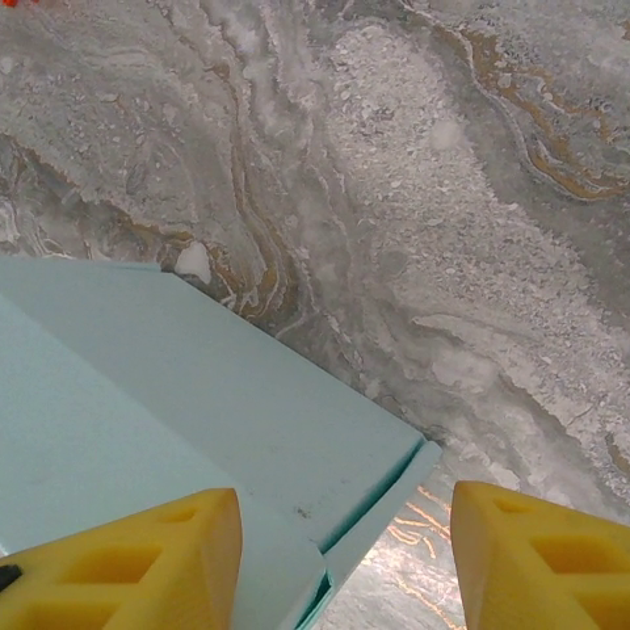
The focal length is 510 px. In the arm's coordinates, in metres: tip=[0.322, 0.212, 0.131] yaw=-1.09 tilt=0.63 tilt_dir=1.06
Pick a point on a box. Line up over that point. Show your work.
Box: pixel (116, 395)
Spot straight below the gripper: (452, 425)
Gap right in the picture ≈ -0.070 m
Gap up in the picture ≈ 0.019 m
Picture right, in the arm's axes = (cos(yaw), sin(yaw)) = (cos(-1.09), sin(-1.09)) = (0.462, -0.887)
Picture up, in the arm's axes = (-sin(yaw), cos(yaw)) = (0.887, 0.462)
Move = gap right × picture right + gap up × picture up = -0.070 × (0.462, -0.887) + 0.019 × (0.887, 0.462) = (-0.015, 0.071) m
Target = tip + move = (0.322, 0.212) + (-0.015, 0.071) = (0.307, 0.283) m
Distance to move = √((-0.015)² + 0.071²) = 0.073 m
Already lined up (within 0.02 m)? 0.073 ≥ 0.02, so no
